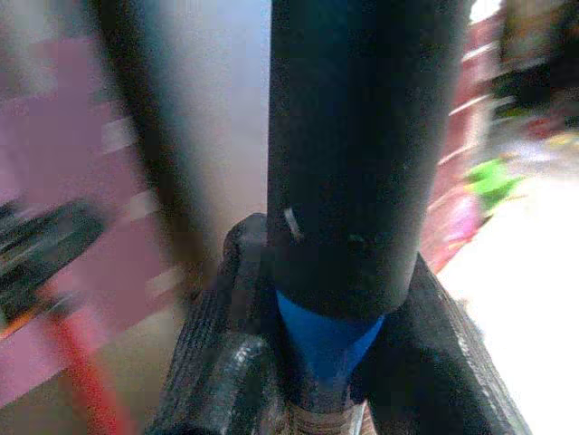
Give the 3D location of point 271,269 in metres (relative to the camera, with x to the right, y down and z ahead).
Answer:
(-0.003, 0.010, 0.061)

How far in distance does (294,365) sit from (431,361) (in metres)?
0.023

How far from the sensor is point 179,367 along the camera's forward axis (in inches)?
2.21

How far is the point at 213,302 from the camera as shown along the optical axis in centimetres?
6.2

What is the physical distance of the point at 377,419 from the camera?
0.067m

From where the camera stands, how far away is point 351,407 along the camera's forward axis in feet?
0.231

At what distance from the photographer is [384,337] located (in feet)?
0.206

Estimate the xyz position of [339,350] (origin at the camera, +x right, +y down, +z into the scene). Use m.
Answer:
(0.009, 0.023, 0.061)

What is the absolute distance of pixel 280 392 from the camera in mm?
59

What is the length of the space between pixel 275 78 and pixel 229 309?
3.8cm

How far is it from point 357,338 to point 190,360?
0.027 meters

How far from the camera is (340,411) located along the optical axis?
0.070 m

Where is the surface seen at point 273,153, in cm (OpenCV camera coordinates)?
(-0.2, -0.9, 5.8)

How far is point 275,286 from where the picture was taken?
62 mm

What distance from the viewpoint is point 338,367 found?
6.3 centimetres
